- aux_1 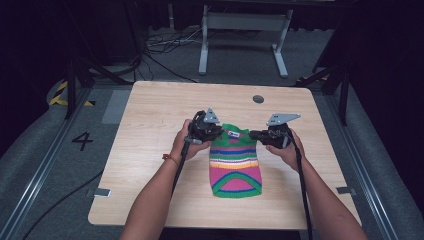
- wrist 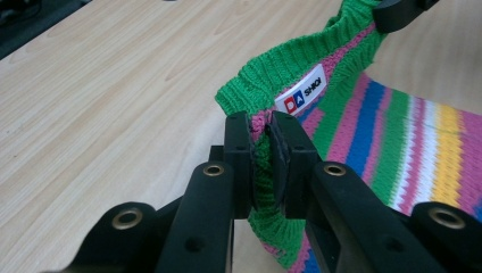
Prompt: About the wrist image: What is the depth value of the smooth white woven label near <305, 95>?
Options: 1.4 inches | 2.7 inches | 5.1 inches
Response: 5.1 inches

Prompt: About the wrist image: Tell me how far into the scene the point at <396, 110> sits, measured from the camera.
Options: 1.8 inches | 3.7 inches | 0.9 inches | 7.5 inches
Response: 7.5 inches

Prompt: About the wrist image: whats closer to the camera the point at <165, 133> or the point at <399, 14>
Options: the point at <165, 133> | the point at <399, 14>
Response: the point at <399, 14>

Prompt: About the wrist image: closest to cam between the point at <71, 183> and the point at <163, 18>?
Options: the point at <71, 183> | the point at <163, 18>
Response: the point at <71, 183>

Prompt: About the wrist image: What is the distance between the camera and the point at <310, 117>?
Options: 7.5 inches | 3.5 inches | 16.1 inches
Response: 7.5 inches

